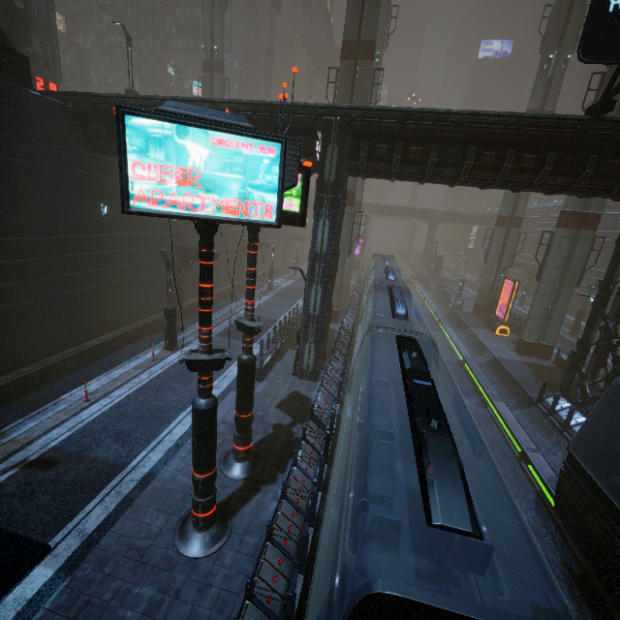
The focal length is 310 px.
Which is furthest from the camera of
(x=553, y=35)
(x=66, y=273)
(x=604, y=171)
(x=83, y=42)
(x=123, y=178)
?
(x=83, y=42)

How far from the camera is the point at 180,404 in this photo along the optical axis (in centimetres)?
1306

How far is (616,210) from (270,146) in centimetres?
4474

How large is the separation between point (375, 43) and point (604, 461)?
2451 centimetres

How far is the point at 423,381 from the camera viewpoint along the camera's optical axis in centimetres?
633

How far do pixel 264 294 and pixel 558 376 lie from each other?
24.5 meters

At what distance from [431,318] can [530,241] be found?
29.7 meters

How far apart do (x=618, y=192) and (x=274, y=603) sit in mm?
17012

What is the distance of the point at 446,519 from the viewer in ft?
11.6

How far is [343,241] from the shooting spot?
23.4m

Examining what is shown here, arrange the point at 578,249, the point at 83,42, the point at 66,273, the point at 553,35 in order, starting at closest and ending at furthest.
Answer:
the point at 66,273 → the point at 578,249 → the point at 553,35 → the point at 83,42

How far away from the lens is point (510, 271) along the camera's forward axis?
180ft

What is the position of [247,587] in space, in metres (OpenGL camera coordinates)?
(-1.20, -5.35, -5.97)

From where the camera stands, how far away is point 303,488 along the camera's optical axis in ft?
29.9

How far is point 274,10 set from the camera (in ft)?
148

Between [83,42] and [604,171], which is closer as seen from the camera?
[604,171]

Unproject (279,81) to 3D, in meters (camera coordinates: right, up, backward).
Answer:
(-6.93, 51.79, -70.38)

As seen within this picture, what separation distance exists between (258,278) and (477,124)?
30.4 metres

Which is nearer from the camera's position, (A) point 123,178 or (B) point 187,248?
(A) point 123,178

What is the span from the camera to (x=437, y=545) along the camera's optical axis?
16.7 ft

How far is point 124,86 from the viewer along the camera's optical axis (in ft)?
176

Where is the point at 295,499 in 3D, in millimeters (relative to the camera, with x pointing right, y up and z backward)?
(-392, -5279, -8641)

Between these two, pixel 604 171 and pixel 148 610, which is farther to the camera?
pixel 604 171
